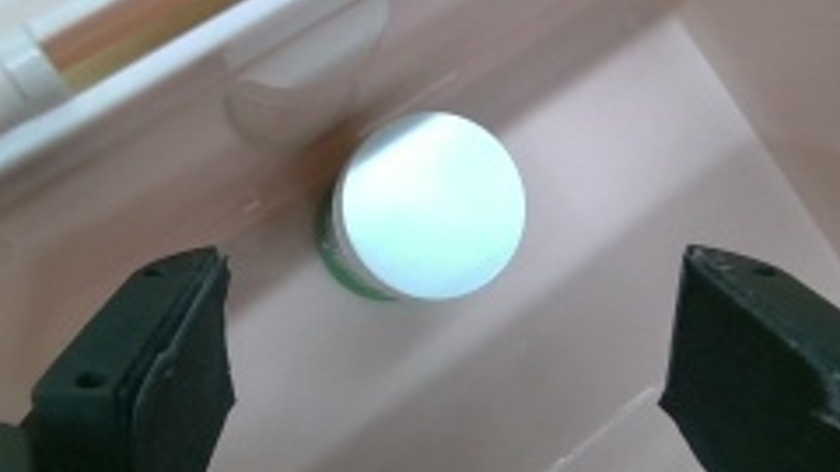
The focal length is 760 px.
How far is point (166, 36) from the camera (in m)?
0.092
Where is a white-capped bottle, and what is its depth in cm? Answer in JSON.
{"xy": [428, 208], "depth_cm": 15.8}
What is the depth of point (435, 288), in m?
0.158
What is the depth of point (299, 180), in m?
0.208
